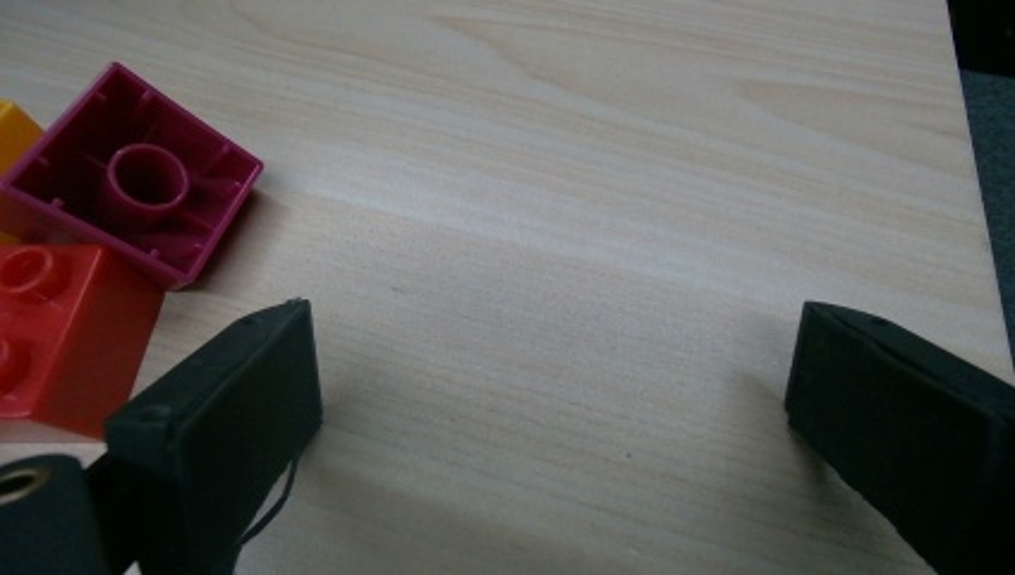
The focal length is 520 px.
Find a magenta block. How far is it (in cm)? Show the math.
Position in the image: (132, 180)
Edges: (90, 241), (181, 109)
Size in the image = √((181 − 90)² + (241 − 109)²) = 160 px
True size ≈ 3.2 cm
Depth = focal length × true size / size in the image = 520 × 3.2 / 160 = 10.4 cm
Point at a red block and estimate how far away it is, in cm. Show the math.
Position in the image: (80, 305)
Edges: (81, 245), (81, 434)
Size in the image = 434 − 245 = 189 px
True size ≈ 3.3 cm
Depth = focal length × true size / size in the image = 520 × 3.3 / 189 = 9.1 cm
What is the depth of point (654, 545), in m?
0.089
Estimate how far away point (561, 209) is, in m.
0.122
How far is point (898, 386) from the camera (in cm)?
6.5
